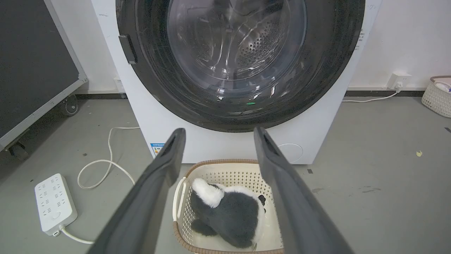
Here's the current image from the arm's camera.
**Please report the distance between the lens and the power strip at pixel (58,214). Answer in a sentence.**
Measured from the camera, the power strip at pixel (58,214) is 0.531 m away.

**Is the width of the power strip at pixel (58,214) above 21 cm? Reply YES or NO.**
NO

